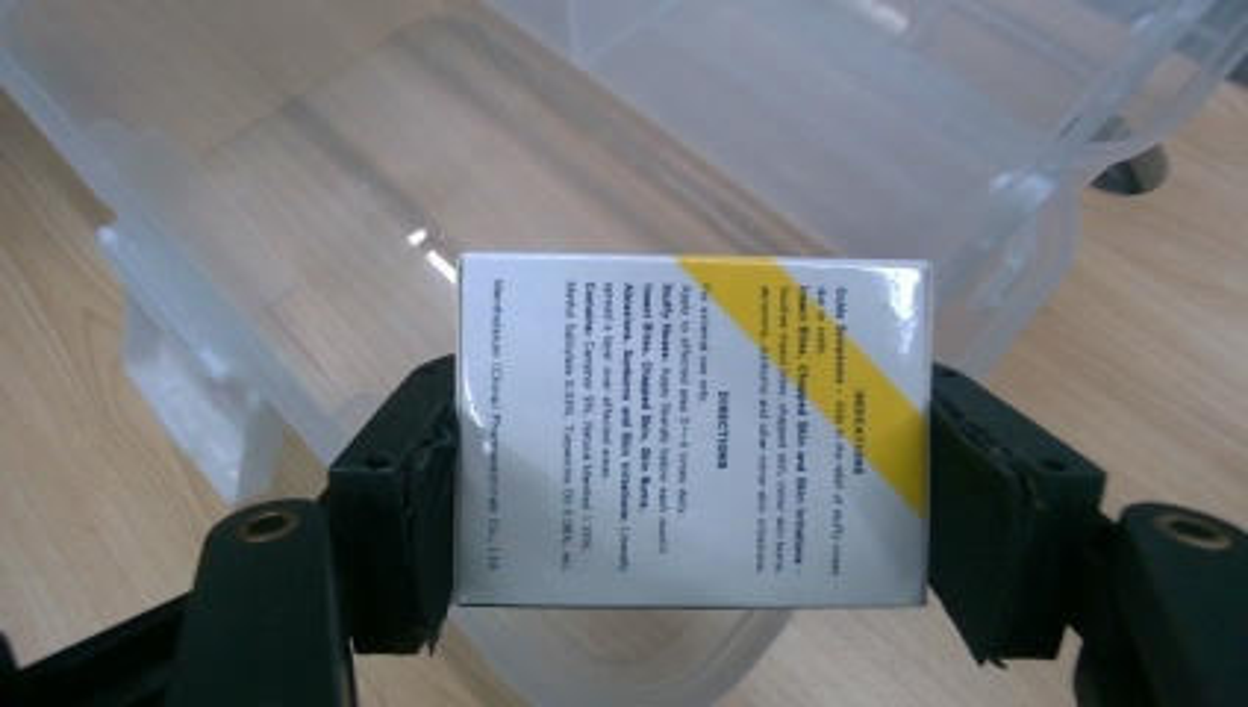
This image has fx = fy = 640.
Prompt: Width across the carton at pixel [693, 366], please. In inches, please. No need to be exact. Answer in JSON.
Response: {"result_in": 2}

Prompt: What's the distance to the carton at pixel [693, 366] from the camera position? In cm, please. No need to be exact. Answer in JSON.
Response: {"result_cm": 8}

